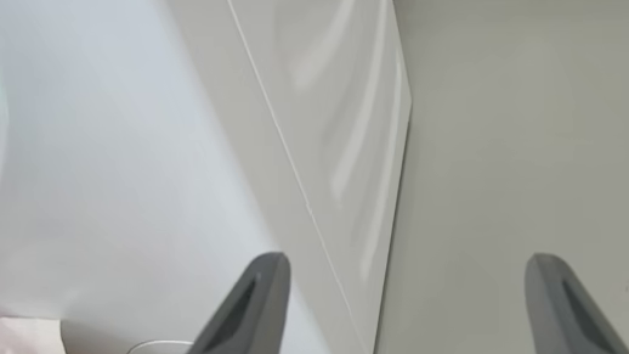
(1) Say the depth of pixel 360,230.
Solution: 45.8 centimeters from the camera.
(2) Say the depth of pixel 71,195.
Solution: 31.8 centimeters from the camera.
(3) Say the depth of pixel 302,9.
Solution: 36.3 centimeters from the camera.
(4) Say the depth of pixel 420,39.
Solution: 81.1 centimeters from the camera.
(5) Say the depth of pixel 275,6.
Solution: 32.4 centimeters from the camera.
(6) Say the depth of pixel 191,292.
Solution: 36.1 centimeters from the camera.
